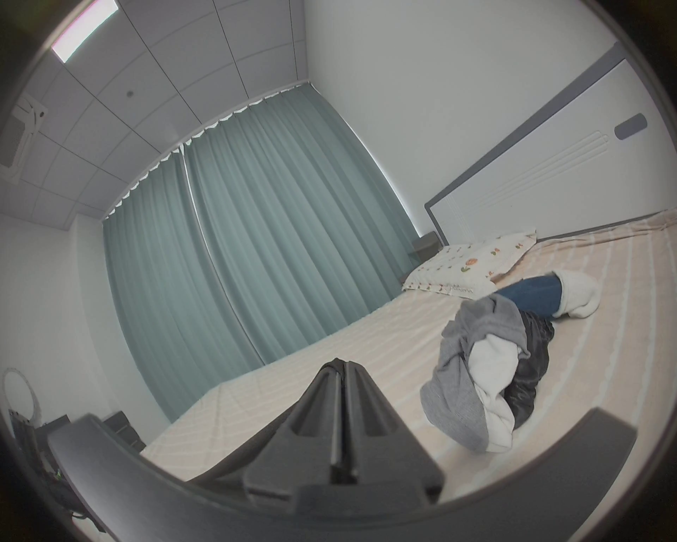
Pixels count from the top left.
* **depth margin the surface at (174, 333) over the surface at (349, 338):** 0.46 metres
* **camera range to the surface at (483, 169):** 0.62 metres
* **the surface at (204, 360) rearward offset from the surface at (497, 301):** 1.10 metres
